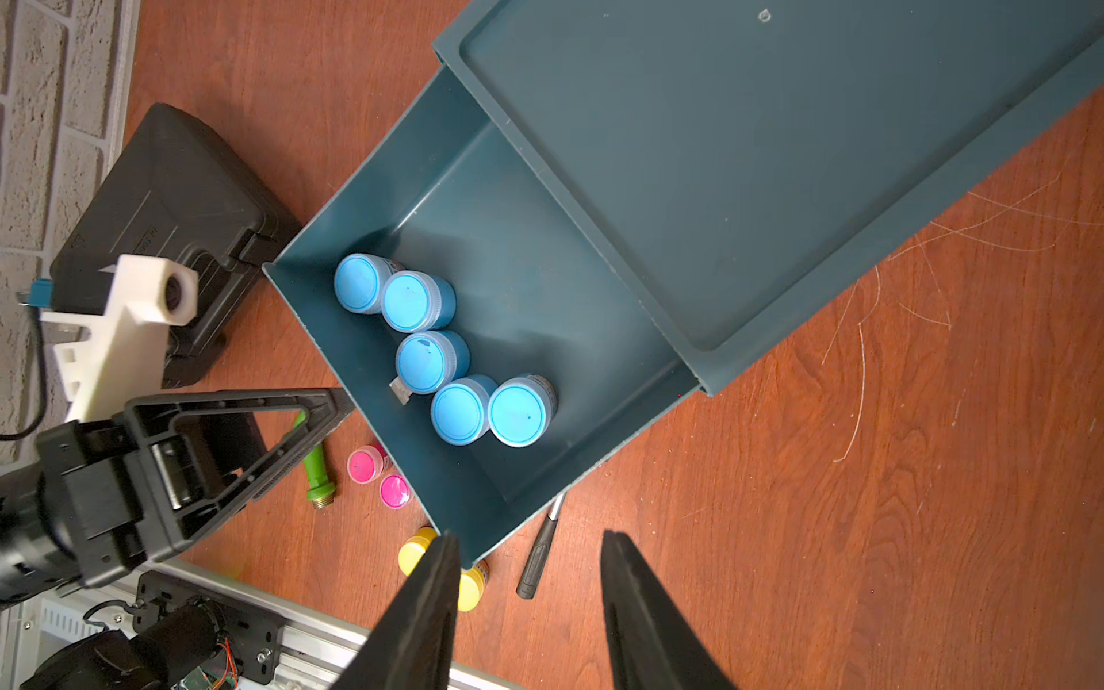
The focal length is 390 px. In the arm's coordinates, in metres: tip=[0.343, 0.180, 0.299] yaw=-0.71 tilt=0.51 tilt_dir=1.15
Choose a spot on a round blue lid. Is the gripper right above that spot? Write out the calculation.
Round blue lid: at (408, 295)
Spot straight below the gripper: (576, 421)
Offset right in the picture ≈ -0.109 m
Offset up in the picture ≈ 0.081 m
Picture right, in the arm's axes = (cos(yaw), sin(yaw)) = (cos(-0.71), sin(-0.71)) = (0.758, -0.652)
Picture up, in the arm's axes = (-sin(yaw), cos(yaw)) = (0.652, 0.758)
Move = offset right × picture right + offset up × picture up = -0.109 × (0.758, -0.652) + 0.081 × (0.652, 0.758) = (-0.030, 0.132) m
Goal = tip + move = (0.343, 0.180) + (-0.030, 0.132) = (0.313, 0.312) m
Distance to move = √((-0.030)² + 0.132²) = 0.135 m
Lined up (within 0.02 m)? 0.135 ≥ 0.02, so no
